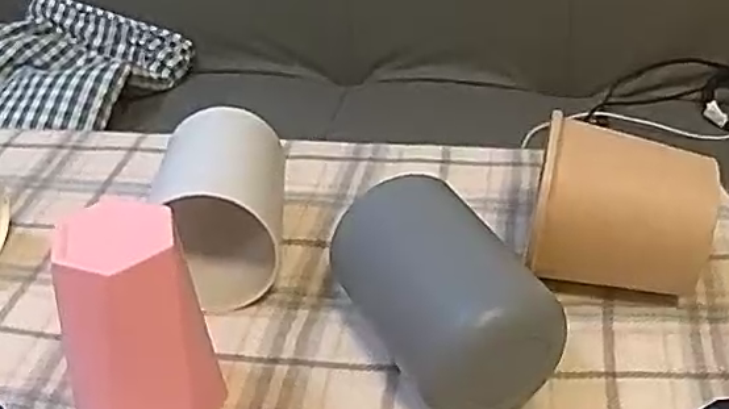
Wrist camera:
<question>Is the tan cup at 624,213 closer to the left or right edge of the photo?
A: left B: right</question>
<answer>B</answer>
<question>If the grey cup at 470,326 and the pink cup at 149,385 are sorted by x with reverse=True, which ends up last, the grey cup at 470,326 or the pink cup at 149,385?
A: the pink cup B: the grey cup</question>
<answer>A</answer>
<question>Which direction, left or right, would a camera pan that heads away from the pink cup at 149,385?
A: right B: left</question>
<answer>A</answer>
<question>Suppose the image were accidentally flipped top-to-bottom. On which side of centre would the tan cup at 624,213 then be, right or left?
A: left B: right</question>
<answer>B</answer>
